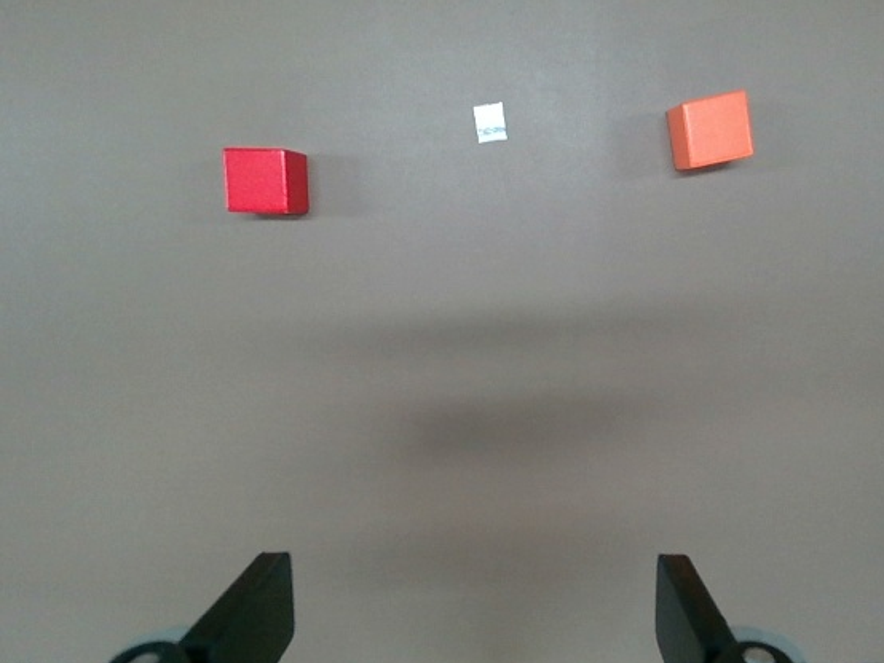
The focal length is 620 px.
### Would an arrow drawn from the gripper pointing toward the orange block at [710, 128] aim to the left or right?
right

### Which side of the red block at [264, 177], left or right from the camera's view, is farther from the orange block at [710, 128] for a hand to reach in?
left

